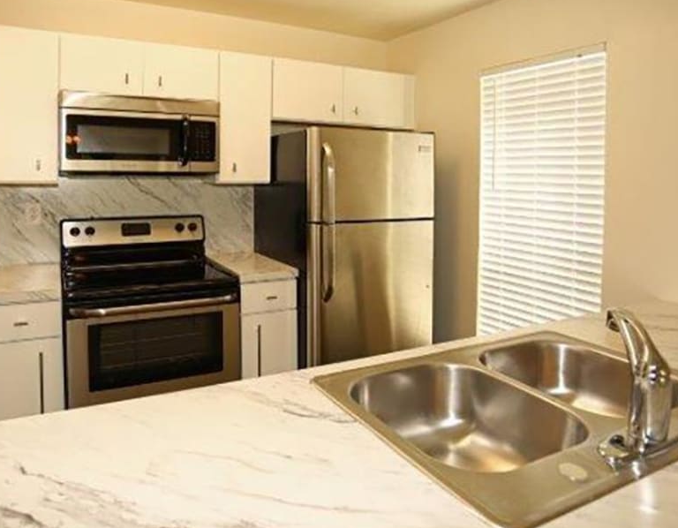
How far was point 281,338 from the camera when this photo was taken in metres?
2.98

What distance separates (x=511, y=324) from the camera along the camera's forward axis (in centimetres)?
319

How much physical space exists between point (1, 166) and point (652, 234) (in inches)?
111

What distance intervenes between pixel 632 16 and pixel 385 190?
50.3 inches

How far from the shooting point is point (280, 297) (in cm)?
296

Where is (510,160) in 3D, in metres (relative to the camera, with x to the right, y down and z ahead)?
(0.90, -0.54, 3.14)

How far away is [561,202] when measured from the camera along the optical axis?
2.88m

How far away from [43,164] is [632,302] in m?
2.69

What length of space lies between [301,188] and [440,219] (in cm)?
105

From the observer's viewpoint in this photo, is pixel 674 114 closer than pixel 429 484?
No

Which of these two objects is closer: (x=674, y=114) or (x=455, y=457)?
(x=455, y=457)

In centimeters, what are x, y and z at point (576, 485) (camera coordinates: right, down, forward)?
(36, 34, 91)

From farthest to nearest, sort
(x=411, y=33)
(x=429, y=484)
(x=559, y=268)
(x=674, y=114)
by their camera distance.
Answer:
(x=411, y=33)
(x=559, y=268)
(x=674, y=114)
(x=429, y=484)

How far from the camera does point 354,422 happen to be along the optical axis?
3.76ft

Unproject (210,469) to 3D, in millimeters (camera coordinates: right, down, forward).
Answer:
(-207, 330, 942)

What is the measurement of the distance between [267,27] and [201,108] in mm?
891

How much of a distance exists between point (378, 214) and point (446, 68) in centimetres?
110

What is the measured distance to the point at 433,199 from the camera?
335cm

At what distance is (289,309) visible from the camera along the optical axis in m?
2.99

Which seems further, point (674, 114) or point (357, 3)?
point (357, 3)

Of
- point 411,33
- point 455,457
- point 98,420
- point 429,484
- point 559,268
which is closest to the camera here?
point 429,484

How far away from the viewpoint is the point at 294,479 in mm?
915

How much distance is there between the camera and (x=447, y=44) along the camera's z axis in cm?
346
